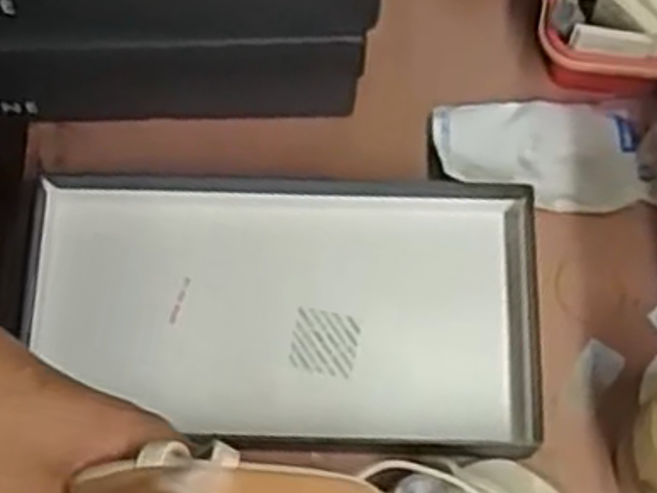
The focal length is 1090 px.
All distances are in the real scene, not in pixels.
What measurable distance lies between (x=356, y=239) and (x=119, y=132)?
175mm

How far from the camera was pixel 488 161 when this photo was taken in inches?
28.07

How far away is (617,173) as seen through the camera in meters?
0.700

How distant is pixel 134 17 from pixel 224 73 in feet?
0.222

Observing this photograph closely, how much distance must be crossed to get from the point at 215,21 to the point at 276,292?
167mm

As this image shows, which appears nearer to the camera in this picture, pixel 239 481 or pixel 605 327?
pixel 239 481

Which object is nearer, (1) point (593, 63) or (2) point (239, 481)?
(2) point (239, 481)

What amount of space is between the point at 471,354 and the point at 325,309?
9.3 cm

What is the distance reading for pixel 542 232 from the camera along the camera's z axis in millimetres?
694

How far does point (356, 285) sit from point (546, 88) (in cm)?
18.8

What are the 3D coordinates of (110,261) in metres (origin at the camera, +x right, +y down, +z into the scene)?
(-0.135, 0.010, 0.673)

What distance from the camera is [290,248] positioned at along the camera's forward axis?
0.691 metres

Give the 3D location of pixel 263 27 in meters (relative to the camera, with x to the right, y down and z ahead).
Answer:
(-0.038, -0.125, 0.635)

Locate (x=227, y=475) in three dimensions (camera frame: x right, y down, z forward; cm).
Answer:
(-3.0, 6.9, 32.6)

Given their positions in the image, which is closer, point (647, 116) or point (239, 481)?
point (239, 481)

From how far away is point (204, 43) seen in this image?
645mm

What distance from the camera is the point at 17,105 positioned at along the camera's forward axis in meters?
0.701

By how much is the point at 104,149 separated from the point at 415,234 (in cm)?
21.5

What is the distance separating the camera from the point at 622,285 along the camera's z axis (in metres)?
0.683

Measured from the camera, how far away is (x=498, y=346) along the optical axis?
661 mm

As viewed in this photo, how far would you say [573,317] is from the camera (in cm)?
67.3
